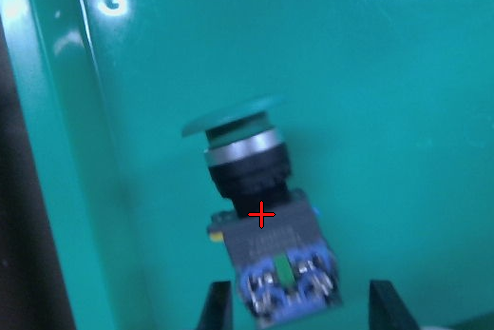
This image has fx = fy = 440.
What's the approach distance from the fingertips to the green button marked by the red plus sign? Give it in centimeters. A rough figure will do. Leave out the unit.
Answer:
1
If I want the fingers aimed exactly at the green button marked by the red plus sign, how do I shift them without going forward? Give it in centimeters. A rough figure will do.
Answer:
left: 1 / up: 3
